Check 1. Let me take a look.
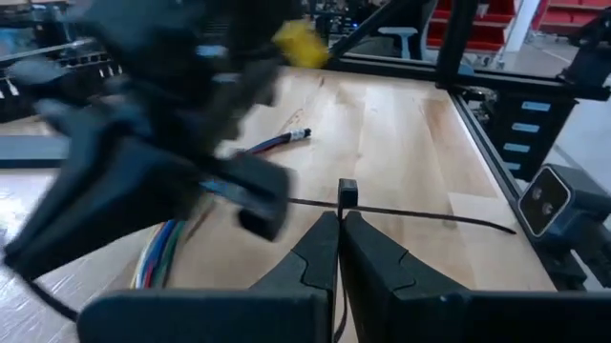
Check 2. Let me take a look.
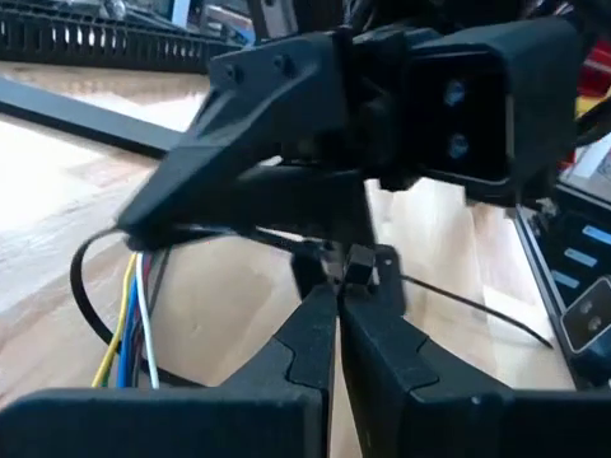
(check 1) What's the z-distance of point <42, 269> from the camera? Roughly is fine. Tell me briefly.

141 mm or so.

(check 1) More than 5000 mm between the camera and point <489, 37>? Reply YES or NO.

NO

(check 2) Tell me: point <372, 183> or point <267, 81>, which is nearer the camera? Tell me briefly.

Point <267, 81> is nearer the lens.

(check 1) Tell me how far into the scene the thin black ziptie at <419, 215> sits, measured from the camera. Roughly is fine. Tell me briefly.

Its depth is about 255 mm.

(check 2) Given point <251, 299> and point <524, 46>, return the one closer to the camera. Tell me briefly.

Point <524, 46> is nearer.

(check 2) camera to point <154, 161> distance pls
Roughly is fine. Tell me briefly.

321 mm from the camera.

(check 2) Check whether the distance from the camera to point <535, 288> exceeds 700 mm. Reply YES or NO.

NO

